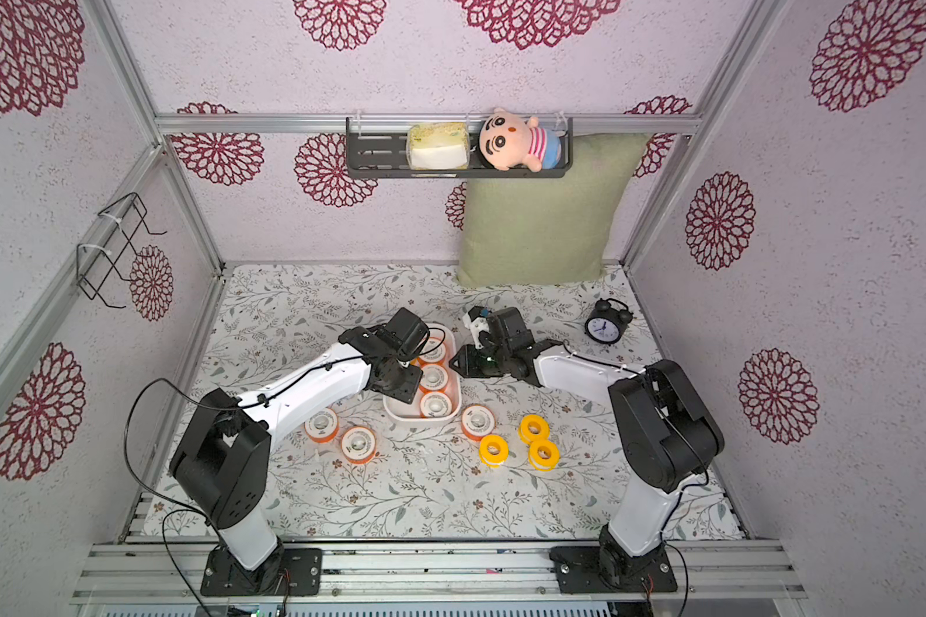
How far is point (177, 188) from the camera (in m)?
1.052
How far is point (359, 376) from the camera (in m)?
0.587
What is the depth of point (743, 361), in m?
0.869
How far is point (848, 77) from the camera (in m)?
0.663
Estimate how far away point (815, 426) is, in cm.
72.4
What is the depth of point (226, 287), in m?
1.212
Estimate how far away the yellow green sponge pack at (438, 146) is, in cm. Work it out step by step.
Real size ≈ 13.3 cm
Opposite edges: (407, 146), (470, 146)
Size in pixels = 470 − 407 = 63 px
Focal length ≈ 430 px
Distance = focal length × real size / size in pixels = 430 × 13.3 / 63 = 90.8 cm
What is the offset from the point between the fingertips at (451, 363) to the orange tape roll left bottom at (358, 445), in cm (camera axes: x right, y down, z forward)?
-20.1, 16.0, -6.5
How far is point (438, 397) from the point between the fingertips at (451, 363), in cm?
7.9
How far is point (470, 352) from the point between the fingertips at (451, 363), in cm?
10.6
